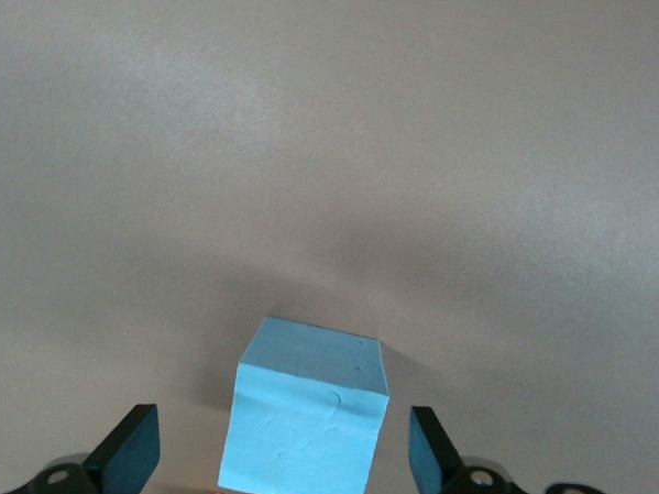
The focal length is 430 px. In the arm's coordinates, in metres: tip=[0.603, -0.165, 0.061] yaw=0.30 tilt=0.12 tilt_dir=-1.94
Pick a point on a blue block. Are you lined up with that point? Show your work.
Blue block: at (310, 391)
Going straight down, the gripper lands at: (286, 418)
Gap right in the picture: about 0.010 m
Gap up in the picture: about 0.013 m
Picture right, in the arm's axes = (cos(yaw), sin(yaw)) = (cos(0.30), sin(0.30)) = (0.955, 0.296)
Picture up, in the arm's axes = (-sin(yaw), cos(yaw)) = (-0.296, 0.955)
Move = gap right * picture right + gap up * picture up = 0.010 * (0.955, 0.296) + 0.013 * (-0.296, 0.955) = (0.006, 0.015) m
Goal = tip + move = (0.603, -0.165) + (0.006, 0.015) = (0.609, -0.150) m
Length of the move = sqrt(0.006^2 + 0.015^2) = 0.016 m
Lined up (within 0.02 m)? 0.016 < 0.02, so yes
